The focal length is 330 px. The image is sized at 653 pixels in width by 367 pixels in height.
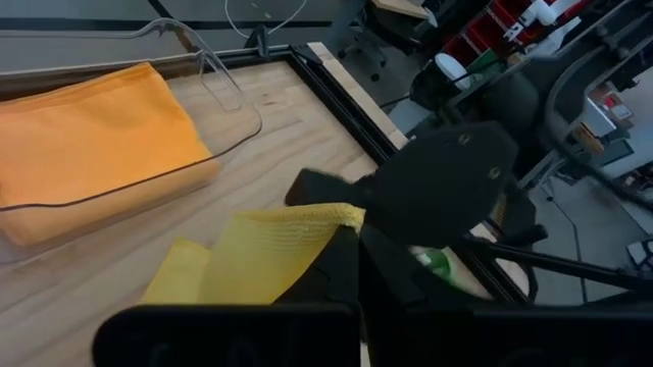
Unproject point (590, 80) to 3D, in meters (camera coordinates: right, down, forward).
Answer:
(0.212, -0.087, 0.265)

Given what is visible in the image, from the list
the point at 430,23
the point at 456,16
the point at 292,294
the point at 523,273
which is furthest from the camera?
the point at 456,16

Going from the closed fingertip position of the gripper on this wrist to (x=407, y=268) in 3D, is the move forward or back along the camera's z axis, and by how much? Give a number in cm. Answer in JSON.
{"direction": "back", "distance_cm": 3.6}

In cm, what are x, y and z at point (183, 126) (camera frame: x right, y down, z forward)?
(-17.3, -7.2, 39.1)

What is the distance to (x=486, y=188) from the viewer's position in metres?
0.18

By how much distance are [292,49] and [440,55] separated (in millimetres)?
2448

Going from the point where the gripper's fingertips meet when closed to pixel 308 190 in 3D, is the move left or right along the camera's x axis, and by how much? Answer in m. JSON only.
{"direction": "left", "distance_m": 0.024}

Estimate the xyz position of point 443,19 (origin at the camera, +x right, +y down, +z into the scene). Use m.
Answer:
(1.375, -2.011, 3.936)

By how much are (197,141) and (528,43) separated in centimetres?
243.7

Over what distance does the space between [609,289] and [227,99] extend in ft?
2.39

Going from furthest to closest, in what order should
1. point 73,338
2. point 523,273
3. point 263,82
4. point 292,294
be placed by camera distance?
point 523,273, point 263,82, point 73,338, point 292,294

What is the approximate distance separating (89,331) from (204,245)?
12.4cm

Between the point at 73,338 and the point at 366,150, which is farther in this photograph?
the point at 366,150

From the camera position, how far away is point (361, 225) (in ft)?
0.34

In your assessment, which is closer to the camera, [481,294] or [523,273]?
[481,294]

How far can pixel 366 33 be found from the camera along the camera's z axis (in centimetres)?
332.5

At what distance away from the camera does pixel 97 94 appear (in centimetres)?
35.2

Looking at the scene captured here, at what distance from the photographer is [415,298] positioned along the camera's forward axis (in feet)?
0.20

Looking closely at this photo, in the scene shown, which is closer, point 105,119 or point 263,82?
point 105,119

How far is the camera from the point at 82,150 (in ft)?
1.03

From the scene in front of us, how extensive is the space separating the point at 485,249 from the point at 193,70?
59.4 cm

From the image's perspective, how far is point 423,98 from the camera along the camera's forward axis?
273.0 centimetres

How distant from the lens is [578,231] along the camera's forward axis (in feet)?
13.04

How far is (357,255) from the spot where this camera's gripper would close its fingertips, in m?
0.03

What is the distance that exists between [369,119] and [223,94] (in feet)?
1.05

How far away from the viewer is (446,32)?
4015 mm

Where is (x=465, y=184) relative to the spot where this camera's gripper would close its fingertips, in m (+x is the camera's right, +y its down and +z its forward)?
(0.065, -0.021, 0.072)
